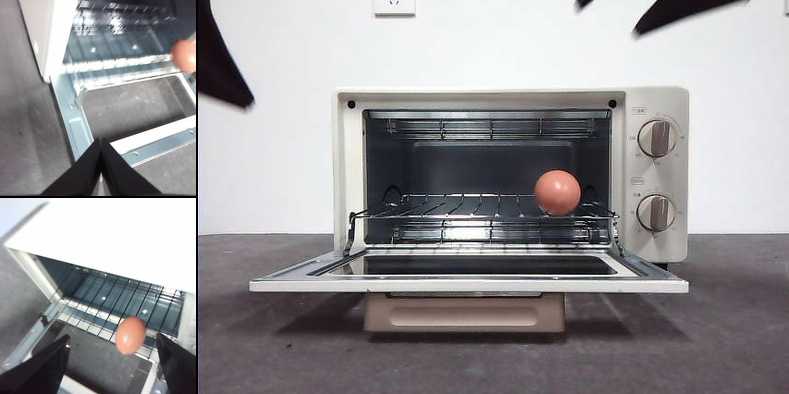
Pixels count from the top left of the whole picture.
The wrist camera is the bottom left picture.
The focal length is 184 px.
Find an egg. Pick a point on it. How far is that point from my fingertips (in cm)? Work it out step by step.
Where the fingertips would meet: pixel (114, 339), depth ≈ 12.3 cm
Egg: pixel (130, 335), depth ≈ 25.5 cm
Forward = object depth − fingertip depth = 25.5 − 12.3 = 13.2 cm
Right of the fingertips ≈ 2.3 cm
Down from the fingertips ≈ 2.5 cm
Distance = √(forward² + right² + down²) = √(13.2² + 2.3² + 2.5²) = 13.6 cm
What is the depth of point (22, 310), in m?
0.488
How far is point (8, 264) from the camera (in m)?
0.627
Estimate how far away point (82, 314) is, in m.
0.399
